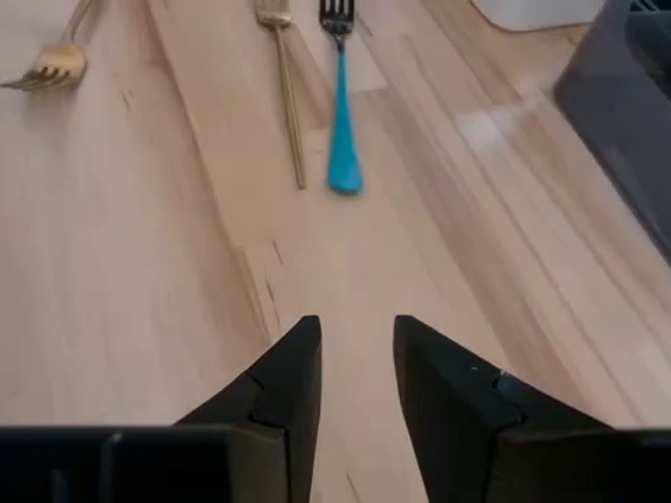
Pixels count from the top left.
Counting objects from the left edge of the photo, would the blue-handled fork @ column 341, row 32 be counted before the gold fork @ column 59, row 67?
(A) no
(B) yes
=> A
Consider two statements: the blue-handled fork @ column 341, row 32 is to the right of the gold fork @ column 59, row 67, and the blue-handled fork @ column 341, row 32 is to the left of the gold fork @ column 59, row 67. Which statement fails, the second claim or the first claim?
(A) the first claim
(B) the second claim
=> B
